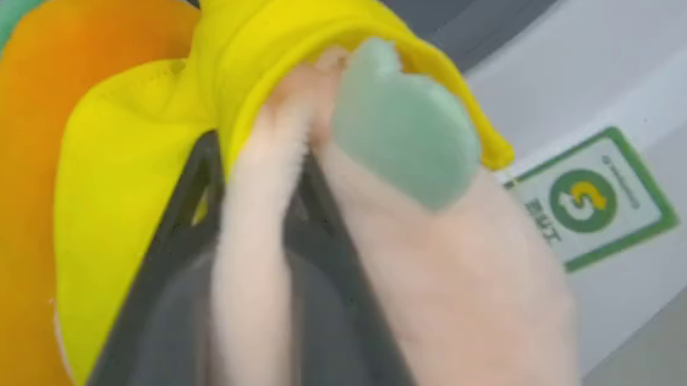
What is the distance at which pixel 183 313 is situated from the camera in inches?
2.77

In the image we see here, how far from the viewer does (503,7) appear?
227mm

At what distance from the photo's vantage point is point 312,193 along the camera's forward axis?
0.086 metres

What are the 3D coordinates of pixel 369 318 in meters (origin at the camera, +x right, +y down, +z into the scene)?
(0.003, 0.014, 0.071)

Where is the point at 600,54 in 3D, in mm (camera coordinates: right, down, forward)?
(104, -57, 253)

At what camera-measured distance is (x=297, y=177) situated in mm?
89

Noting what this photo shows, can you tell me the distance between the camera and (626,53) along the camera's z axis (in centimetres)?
25.4

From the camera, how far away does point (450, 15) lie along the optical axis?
0.769ft

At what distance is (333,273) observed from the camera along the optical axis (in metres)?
0.076

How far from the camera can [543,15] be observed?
23.6 cm

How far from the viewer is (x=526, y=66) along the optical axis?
25.5cm

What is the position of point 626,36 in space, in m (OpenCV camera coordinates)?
(0.112, -0.063, 0.247)
